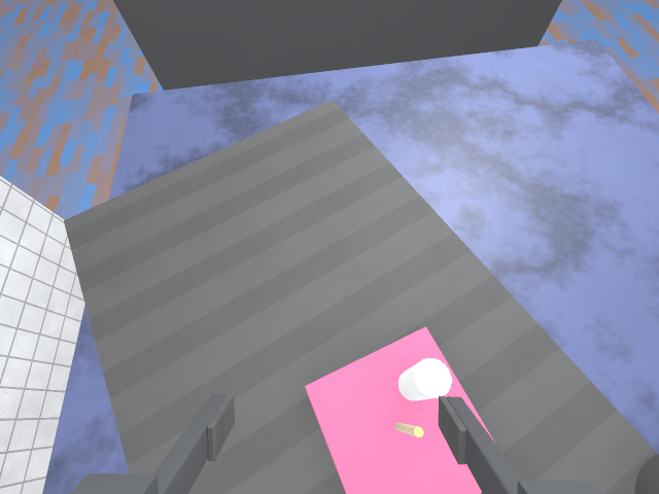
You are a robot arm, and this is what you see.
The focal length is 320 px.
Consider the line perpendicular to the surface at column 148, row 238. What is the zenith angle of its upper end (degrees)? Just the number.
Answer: 0
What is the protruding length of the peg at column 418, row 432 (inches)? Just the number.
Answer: 2.5
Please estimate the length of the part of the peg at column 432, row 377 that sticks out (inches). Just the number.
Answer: 2.1
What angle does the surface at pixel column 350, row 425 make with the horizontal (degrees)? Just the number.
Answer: 0
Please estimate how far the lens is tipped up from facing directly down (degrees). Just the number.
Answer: 27
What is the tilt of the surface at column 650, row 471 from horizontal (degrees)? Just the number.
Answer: 90
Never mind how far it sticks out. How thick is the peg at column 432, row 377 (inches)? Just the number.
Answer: 0.8
